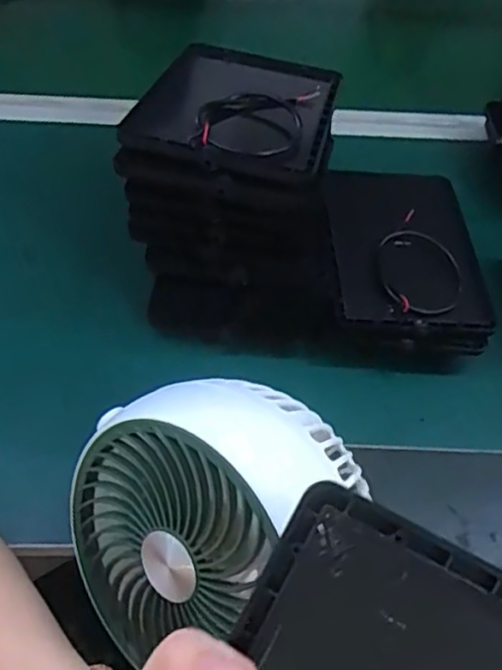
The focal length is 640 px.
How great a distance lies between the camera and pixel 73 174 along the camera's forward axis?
0.661 meters

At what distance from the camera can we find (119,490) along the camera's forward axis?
0.985ft

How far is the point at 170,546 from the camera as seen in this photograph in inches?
10.84

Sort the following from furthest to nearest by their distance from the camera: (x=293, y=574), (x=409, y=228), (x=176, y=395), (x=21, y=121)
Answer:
(x=21, y=121) → (x=409, y=228) → (x=176, y=395) → (x=293, y=574)

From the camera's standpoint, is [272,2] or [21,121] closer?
[21,121]

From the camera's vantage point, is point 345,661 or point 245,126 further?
point 245,126

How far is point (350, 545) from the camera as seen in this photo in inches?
7.27

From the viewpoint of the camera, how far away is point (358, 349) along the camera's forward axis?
0.465 m

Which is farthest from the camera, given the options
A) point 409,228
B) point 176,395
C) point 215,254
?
point 409,228

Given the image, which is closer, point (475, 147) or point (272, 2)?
point (475, 147)

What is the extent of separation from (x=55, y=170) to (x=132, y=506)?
457 millimetres

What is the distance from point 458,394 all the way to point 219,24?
2.091ft

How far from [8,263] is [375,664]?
637mm

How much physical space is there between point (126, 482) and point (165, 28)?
71.5cm

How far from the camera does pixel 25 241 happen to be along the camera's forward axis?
2.249 ft

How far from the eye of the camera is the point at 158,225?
413 mm

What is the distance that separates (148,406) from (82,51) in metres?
0.786

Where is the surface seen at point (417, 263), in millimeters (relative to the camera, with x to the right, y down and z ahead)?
(123, -53, 482)

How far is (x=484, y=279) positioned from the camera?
19.56 inches

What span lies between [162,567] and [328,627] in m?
0.107

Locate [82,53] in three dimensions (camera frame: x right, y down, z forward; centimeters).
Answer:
(-24.3, -40.5, 91.3)

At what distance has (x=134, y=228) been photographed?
423 mm

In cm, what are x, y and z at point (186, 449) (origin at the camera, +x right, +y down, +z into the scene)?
(-2.6, 4.6, 25.8)
